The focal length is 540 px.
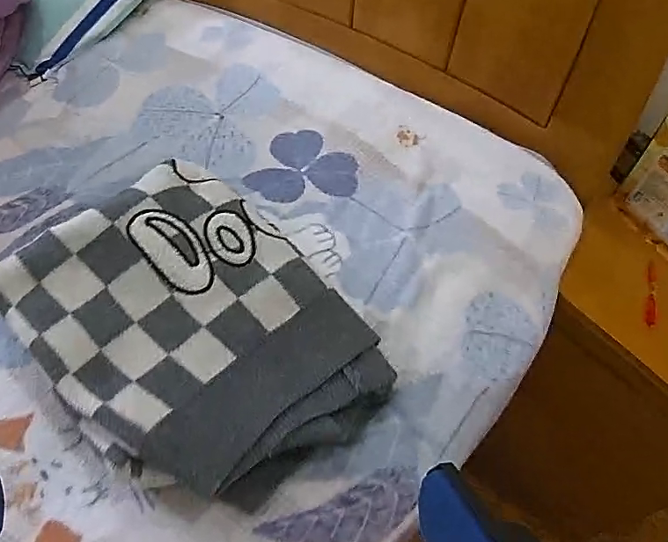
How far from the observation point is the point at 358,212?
0.705m

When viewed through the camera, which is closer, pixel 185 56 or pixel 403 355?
pixel 403 355

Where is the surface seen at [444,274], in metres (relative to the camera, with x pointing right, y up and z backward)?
(0.136, -0.002, -0.666)

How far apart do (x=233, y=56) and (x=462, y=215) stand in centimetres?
46.3

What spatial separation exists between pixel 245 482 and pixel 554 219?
21.12 inches

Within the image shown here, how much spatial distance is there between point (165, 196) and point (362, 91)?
0.417m

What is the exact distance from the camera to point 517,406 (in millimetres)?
889

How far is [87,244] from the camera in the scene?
511mm

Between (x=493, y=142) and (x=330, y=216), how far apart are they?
11.71 inches

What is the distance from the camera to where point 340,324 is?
559 mm

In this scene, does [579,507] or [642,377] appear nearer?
[642,377]

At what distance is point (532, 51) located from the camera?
0.706 metres

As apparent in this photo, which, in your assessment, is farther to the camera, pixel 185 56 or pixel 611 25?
pixel 185 56

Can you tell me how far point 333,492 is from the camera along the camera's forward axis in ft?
1.644

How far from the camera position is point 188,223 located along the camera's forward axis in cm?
55.2

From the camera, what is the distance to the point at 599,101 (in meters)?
0.684

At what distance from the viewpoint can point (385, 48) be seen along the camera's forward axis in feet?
2.742

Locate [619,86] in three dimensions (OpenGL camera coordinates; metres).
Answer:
(0.405, 0.256, -0.656)

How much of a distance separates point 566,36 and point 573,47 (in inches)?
0.66

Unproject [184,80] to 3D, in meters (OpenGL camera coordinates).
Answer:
(-0.229, 0.314, -0.830)

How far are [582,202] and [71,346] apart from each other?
2.383 feet
